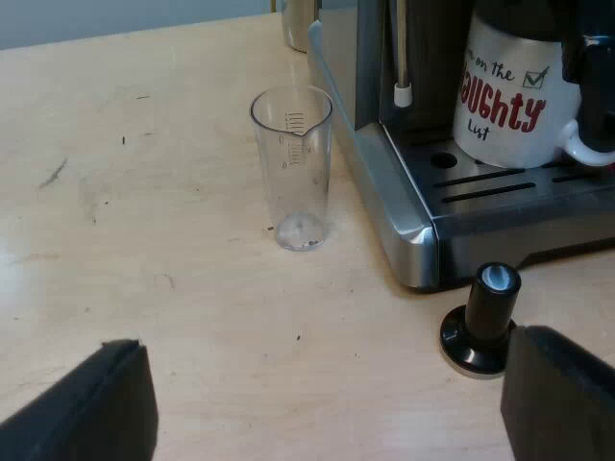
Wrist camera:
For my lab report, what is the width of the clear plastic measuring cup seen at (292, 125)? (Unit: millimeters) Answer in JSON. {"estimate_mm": 45}
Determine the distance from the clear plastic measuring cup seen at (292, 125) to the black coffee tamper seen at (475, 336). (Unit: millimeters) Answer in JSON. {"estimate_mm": 181}
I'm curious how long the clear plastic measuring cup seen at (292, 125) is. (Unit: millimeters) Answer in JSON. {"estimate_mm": 117}
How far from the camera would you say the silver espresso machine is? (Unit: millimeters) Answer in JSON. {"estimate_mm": 412}
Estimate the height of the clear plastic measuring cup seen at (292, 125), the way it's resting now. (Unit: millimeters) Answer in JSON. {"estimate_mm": 111}
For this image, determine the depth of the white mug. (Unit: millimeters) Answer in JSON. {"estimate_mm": 367}
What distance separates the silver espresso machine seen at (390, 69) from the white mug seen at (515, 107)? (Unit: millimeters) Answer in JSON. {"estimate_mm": 93}
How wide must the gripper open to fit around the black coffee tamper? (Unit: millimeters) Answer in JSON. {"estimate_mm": 39}
